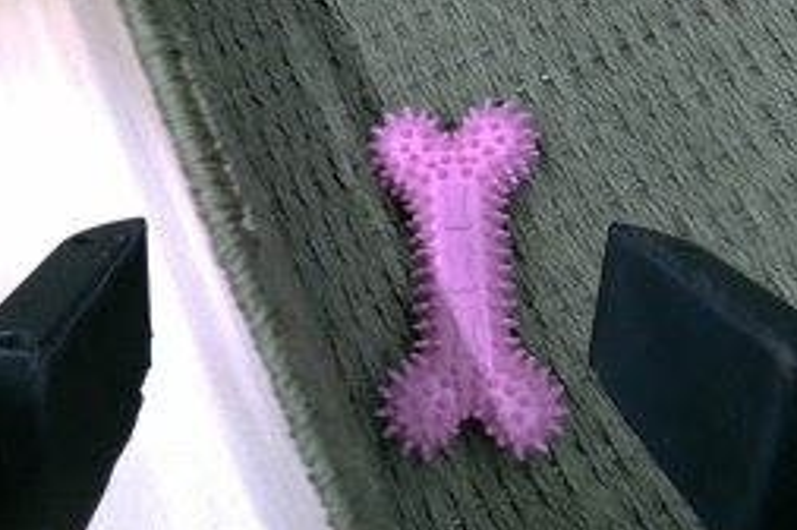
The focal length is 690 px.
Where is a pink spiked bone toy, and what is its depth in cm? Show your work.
Location: (470, 376)
Edges: (462, 128), (472, 415)
Size in pixels = sqrt((472 - 462)**2 + (415 - 128)**2) = 287 px
Actual size ~ 9.3 cm
Depth = focal length * actual size / size in pixels = 690 * 9.3 / 287 = 22.4 cm
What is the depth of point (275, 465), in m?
0.249
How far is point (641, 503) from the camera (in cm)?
22.4
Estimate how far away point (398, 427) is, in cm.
21.7
